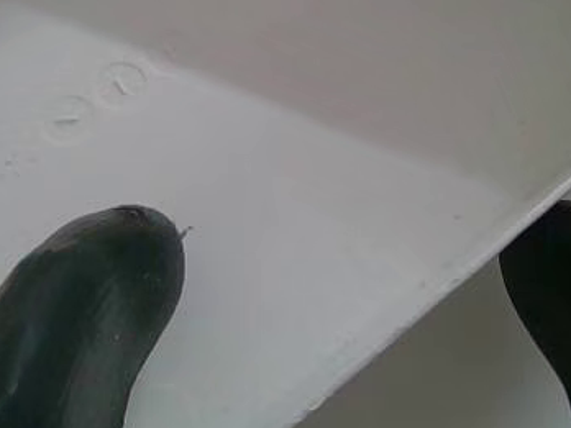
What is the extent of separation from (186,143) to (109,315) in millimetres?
62

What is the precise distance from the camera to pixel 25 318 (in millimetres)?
65

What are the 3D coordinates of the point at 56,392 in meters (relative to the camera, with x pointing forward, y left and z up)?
(0.062, 0.021, -0.017)

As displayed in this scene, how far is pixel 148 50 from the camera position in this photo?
0.148 metres

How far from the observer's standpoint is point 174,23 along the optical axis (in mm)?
152

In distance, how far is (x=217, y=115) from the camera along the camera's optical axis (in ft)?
0.444

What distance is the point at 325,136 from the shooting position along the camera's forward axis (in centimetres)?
12.9

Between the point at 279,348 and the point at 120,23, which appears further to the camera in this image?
the point at 120,23

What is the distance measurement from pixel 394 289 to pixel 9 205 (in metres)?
0.076

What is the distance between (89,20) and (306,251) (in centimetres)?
8.3

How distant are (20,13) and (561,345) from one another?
0.455ft

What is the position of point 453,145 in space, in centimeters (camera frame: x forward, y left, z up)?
(12.4, -3.1, 1.3)

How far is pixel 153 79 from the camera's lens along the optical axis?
5.63 inches

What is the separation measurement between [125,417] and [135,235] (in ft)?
0.084

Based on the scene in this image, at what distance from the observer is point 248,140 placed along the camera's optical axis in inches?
5.14

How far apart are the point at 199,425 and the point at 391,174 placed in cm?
5.6

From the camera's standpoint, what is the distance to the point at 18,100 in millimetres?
144

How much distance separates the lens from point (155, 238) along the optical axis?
0.093 meters

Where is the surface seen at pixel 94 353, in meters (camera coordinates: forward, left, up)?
(0.070, 0.020, -0.015)
